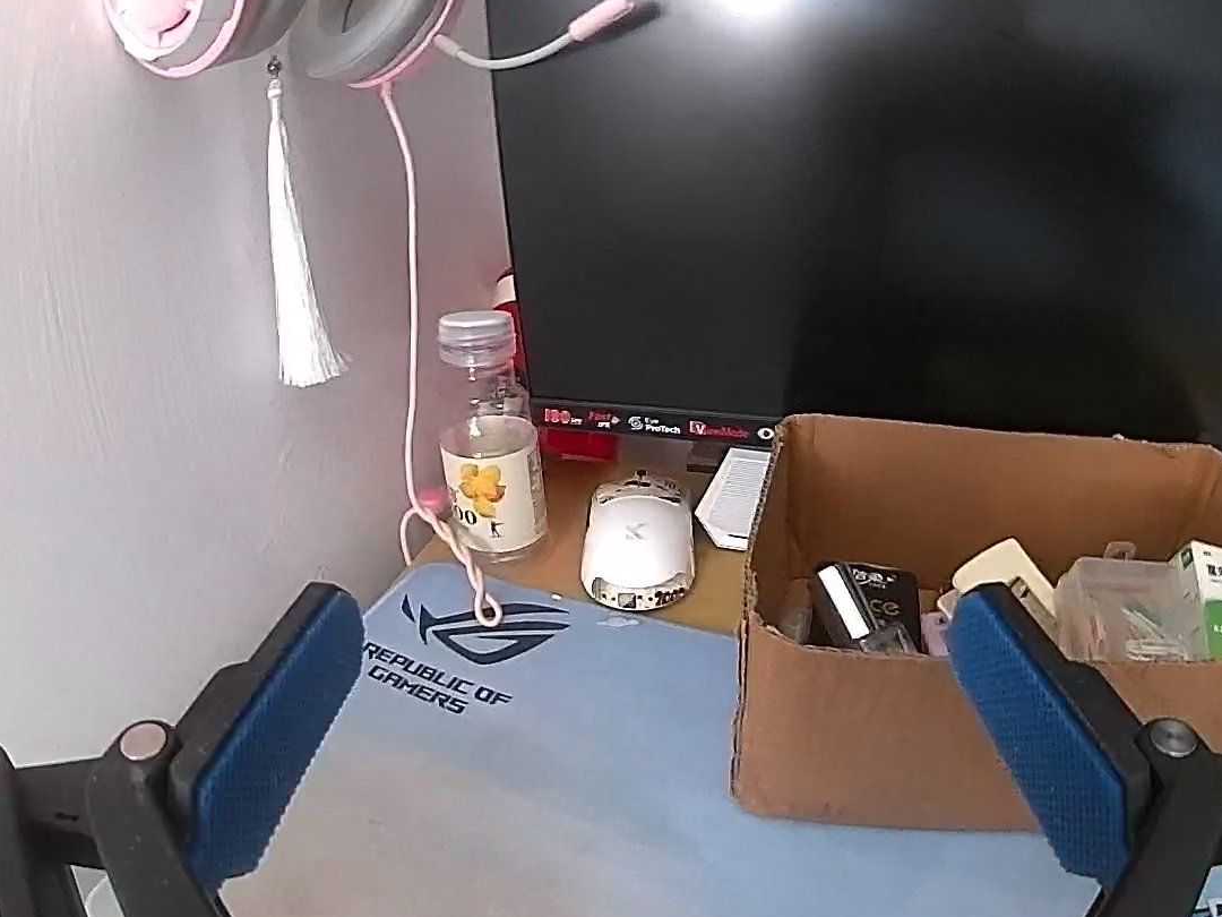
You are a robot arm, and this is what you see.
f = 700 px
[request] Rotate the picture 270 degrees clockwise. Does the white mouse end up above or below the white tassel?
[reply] above
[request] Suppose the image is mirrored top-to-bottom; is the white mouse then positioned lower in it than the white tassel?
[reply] no
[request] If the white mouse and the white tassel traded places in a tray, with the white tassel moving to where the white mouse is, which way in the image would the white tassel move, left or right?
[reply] right
